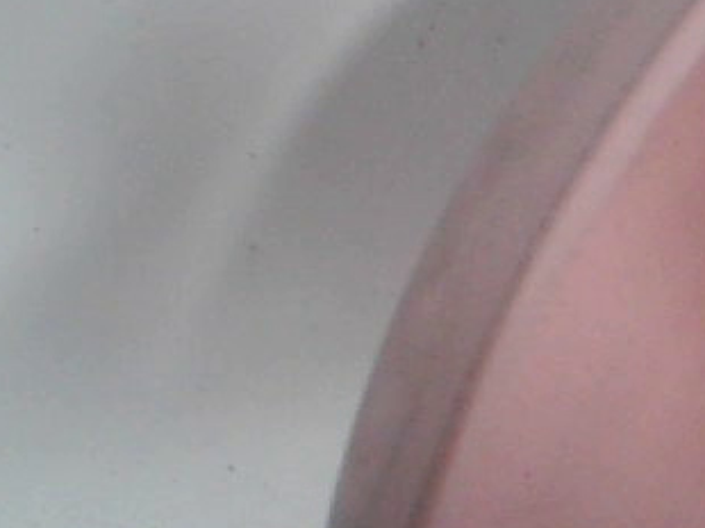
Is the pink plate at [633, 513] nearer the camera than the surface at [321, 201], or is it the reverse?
pink plate at [633, 513]
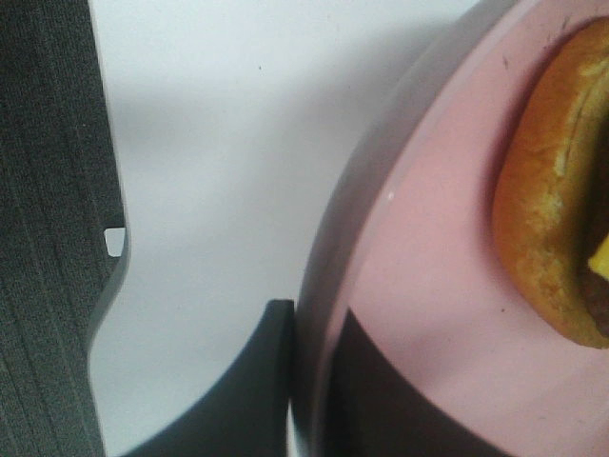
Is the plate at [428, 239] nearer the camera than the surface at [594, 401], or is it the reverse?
plate at [428, 239]
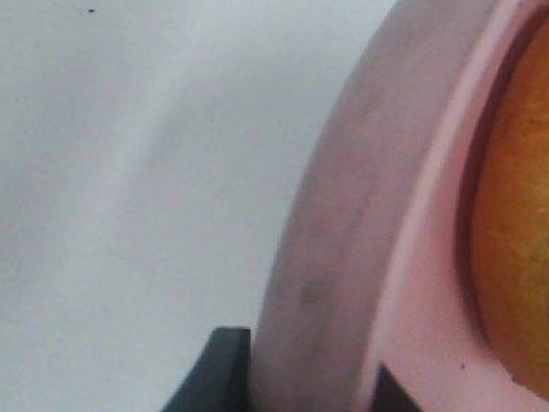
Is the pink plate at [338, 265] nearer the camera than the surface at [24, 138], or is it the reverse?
pink plate at [338, 265]
